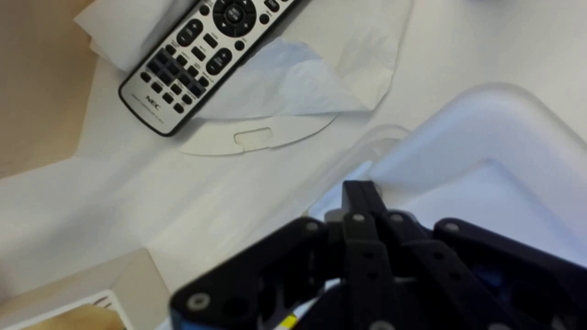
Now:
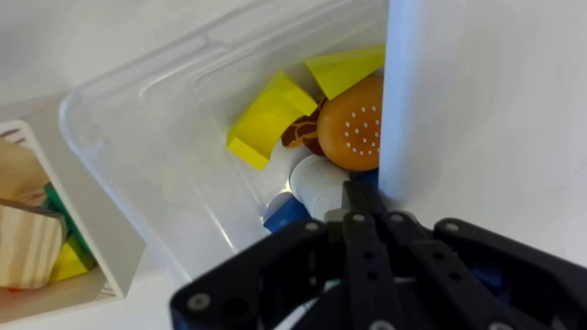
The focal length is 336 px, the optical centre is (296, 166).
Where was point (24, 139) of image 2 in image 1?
[111, 303]
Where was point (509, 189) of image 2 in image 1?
hidden
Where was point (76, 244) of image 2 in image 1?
out of view
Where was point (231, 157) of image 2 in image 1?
hidden
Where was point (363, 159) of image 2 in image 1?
hidden
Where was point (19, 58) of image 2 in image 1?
[105, 231]
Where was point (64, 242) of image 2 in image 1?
out of view
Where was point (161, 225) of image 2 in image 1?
out of view
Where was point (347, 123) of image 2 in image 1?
hidden
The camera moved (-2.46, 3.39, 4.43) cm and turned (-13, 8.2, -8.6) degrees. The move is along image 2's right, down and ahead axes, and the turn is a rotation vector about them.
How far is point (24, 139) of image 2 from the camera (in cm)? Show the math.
Same point in image 1: (111, 303)
Lens distortion: small
Corrected for the turn = (111, 303) rotated by (13, -8.2, 8.6) degrees = (42, 196)
Shift in y = 196 − 139 = 57 px
Pixels from centre = 196 − 166 = 30 px
Depth = (focal length × move down − pixels from centre × move ahead) / shift = (336 × 3.39 − 30 × 4.43) / 57 = (1139.04 − 132.9) / 57 = 1006.14 / 57 = 17.7 cm
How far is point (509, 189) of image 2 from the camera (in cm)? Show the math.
Same point in image 1: hidden, so can't triangulate
Depth ≈ 31.2 cm
